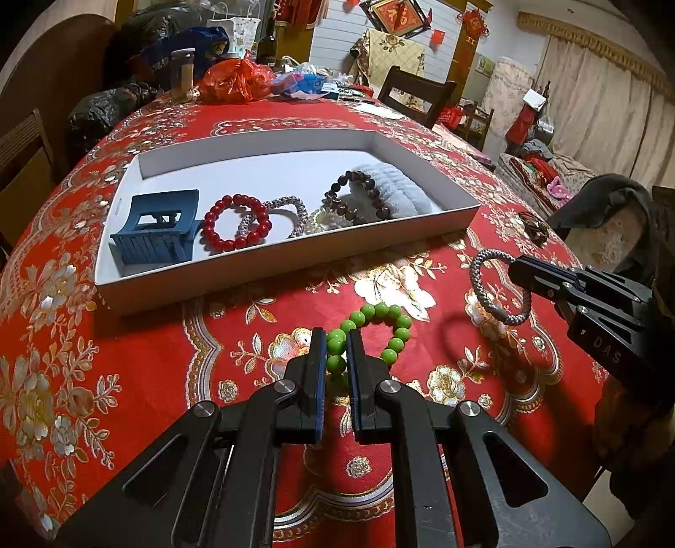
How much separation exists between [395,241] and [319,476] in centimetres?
17.5

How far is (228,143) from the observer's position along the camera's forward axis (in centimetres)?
26.8

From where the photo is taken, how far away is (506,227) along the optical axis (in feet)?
0.97

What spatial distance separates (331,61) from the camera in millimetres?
2050

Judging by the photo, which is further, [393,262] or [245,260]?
[393,262]

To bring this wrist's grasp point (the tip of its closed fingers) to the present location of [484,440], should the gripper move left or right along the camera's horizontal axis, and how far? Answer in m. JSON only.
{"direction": "right", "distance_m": 0.041}

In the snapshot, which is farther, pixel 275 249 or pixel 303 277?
pixel 303 277

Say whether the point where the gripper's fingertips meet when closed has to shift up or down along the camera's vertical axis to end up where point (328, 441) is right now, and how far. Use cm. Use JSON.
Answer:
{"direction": "down", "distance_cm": 4.6}

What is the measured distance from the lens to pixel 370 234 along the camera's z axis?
182 millimetres

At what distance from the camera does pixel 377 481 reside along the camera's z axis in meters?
0.10

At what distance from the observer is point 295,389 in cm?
7.6

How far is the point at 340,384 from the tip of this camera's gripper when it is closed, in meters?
0.02

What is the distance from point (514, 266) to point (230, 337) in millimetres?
193

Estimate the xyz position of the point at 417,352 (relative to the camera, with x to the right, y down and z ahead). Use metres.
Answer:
(0.052, 0.047, 0.151)

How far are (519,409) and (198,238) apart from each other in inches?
10.50

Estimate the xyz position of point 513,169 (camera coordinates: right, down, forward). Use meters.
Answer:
(1.875, -1.120, 2.079)

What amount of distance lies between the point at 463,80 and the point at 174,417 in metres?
4.00

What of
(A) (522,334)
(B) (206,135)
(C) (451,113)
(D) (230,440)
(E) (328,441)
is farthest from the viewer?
(C) (451,113)

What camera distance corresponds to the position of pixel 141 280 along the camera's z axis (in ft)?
0.38

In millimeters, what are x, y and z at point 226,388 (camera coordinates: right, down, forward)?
(-55, 58, 118)

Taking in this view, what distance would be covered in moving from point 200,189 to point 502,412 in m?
0.32

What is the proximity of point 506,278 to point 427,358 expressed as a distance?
0.14 meters

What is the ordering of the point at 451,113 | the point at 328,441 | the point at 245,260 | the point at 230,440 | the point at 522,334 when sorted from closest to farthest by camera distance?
the point at 230,440, the point at 328,441, the point at 245,260, the point at 522,334, the point at 451,113

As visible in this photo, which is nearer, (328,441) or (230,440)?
(230,440)

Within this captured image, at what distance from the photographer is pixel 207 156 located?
26.5cm

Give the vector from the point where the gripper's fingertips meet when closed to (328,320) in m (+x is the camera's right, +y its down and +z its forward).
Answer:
(-0.003, -0.008, 0.027)

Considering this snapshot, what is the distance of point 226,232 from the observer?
0.19 meters
